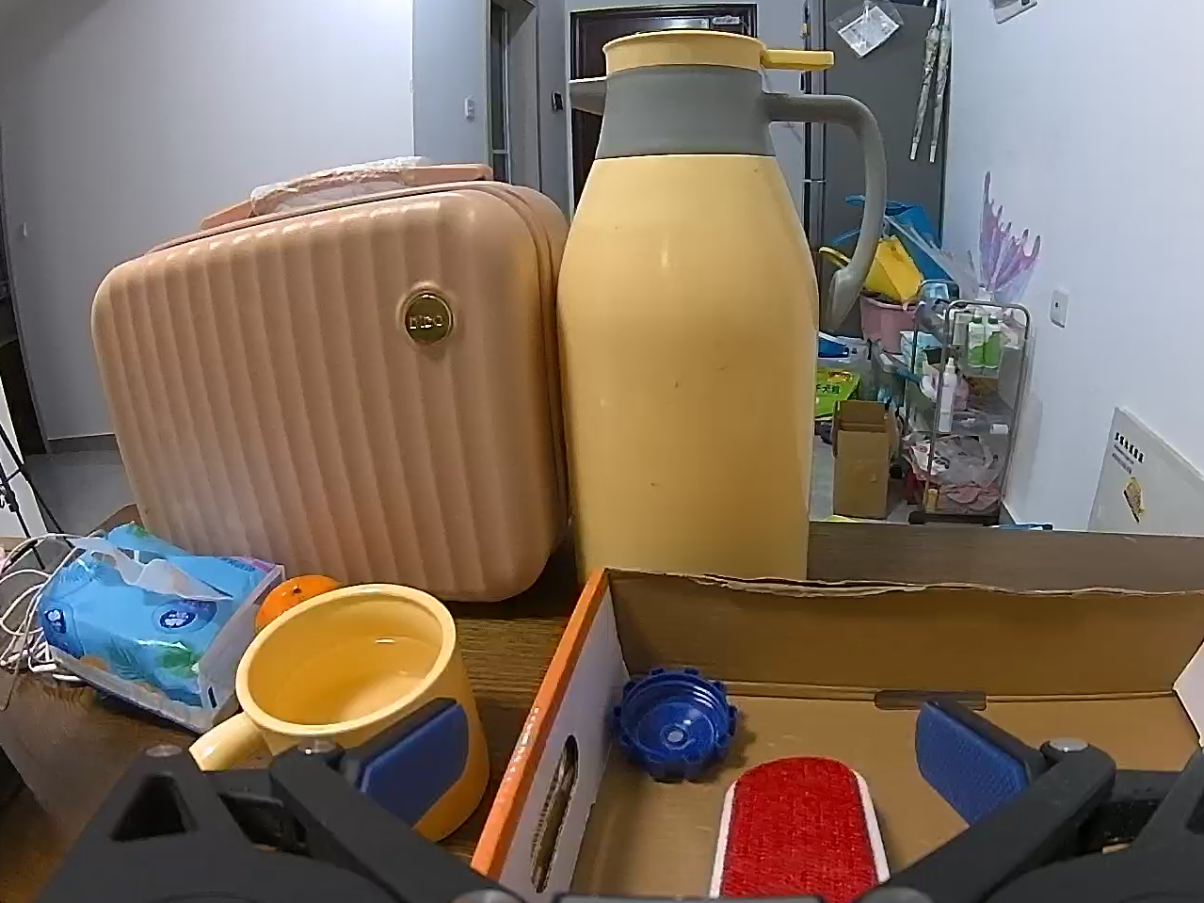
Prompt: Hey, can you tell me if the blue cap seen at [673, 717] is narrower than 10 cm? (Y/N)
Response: Y.

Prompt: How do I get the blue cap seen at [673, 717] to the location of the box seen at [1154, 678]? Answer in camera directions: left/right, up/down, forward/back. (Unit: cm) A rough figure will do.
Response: Right by 26 cm, up by 0 cm, forward by 1 cm.

